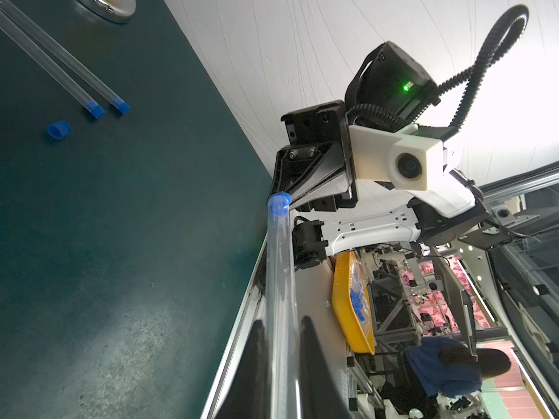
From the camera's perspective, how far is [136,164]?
0.357 m

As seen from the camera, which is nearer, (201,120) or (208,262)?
(208,262)

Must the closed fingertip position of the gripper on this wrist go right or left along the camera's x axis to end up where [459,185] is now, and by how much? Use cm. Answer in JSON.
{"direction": "right", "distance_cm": 32.7}

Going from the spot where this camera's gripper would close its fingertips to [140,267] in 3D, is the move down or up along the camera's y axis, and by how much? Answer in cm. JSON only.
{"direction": "down", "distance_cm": 2.5}

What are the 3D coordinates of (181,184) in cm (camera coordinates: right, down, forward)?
(-17.7, -4.4, 42.3)

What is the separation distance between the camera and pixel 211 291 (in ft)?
1.319

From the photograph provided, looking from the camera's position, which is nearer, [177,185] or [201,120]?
[177,185]

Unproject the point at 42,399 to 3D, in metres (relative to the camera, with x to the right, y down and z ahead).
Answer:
(-0.203, 0.153, 0.205)

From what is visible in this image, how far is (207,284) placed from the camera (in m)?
0.400

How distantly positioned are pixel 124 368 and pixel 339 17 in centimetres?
75.7

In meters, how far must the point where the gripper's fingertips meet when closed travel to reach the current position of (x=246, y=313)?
0.391

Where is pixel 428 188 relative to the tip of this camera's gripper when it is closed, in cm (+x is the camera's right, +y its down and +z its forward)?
(11.7, -6.3, 8.8)

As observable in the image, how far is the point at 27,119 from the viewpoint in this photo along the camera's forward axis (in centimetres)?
25.8

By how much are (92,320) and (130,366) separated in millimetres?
65

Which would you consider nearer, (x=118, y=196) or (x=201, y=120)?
(x=118, y=196)

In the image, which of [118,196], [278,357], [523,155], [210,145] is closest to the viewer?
[278,357]

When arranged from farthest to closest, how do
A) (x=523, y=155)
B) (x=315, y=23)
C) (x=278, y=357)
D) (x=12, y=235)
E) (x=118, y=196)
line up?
(x=523, y=155) > (x=315, y=23) > (x=118, y=196) > (x=12, y=235) > (x=278, y=357)

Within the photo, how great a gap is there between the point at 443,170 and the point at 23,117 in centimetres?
42.7

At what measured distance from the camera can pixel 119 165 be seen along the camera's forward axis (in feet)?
1.093

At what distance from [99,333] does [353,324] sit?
28.78 inches

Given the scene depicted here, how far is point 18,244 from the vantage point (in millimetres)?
221

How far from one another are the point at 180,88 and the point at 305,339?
57.0cm

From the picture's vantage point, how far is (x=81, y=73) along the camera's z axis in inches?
12.83

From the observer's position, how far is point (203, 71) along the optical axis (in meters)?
0.625

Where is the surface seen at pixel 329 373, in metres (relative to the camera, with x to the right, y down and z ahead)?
(0.015, 0.045, 0.070)

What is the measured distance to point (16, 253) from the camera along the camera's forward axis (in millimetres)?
218

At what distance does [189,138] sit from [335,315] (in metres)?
0.709
